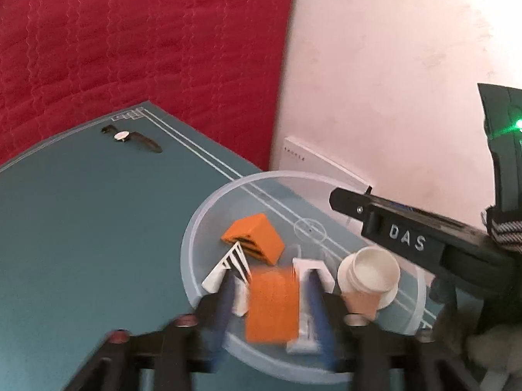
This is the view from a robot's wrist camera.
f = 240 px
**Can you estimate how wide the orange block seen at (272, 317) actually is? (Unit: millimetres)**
25 mm.

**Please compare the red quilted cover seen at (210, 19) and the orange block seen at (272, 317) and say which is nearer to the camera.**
The orange block.

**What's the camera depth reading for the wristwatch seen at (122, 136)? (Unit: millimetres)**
345 mm.

